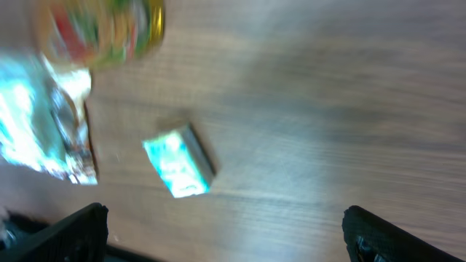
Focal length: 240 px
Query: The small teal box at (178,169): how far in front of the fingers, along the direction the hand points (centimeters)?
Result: 13.4 centimeters
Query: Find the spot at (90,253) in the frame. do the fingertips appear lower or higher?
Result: Higher
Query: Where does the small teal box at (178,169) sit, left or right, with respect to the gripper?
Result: Left
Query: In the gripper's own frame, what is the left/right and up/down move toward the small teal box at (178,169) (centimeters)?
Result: 5.5 centimeters to the left / 6.8 centimeters down
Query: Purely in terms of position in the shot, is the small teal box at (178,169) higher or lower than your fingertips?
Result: Higher
